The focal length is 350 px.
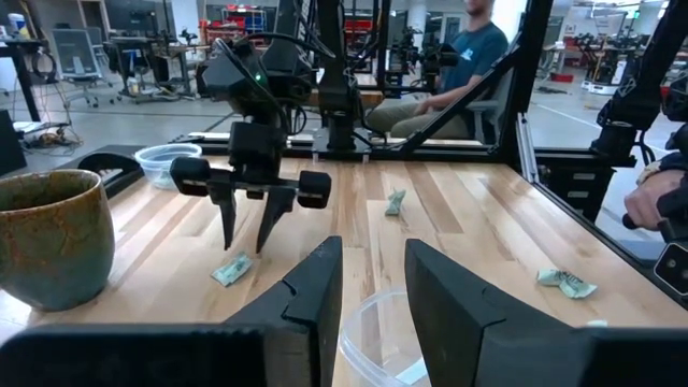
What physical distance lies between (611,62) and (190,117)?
196.51 inches

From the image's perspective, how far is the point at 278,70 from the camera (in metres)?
0.47

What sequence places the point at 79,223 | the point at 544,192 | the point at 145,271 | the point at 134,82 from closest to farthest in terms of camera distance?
1. the point at 79,223
2. the point at 145,271
3. the point at 544,192
4. the point at 134,82

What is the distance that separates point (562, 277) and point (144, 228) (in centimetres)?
52.5

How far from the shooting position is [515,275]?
0.40m

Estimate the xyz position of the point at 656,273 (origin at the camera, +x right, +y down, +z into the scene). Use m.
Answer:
(0.356, 0.089, 0.395)

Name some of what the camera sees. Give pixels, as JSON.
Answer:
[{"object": "seated person", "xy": [472, 54]}]

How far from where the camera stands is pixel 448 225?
1.649 feet

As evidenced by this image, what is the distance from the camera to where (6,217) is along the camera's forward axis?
0.26 m

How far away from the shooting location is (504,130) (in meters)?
0.72

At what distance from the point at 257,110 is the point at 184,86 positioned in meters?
4.90

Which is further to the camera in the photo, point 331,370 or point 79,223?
point 79,223

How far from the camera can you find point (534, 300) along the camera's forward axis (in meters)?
0.36

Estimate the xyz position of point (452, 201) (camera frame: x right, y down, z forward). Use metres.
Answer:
(0.174, 0.009, 0.575)

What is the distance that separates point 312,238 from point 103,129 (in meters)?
3.87

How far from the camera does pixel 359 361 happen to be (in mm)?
226

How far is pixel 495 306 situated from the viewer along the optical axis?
0.06 metres

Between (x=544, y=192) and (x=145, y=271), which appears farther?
(x=544, y=192)
